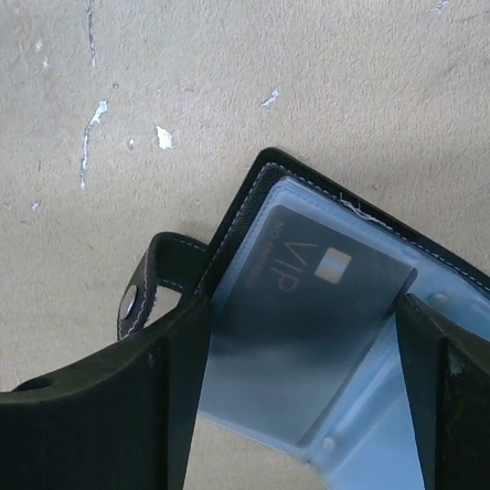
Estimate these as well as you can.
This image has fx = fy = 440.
What is the depth value of the dark credit card located at x=308, y=305, in millimeters? Roughly is fine.
Answer: It's about 146 millimeters away.
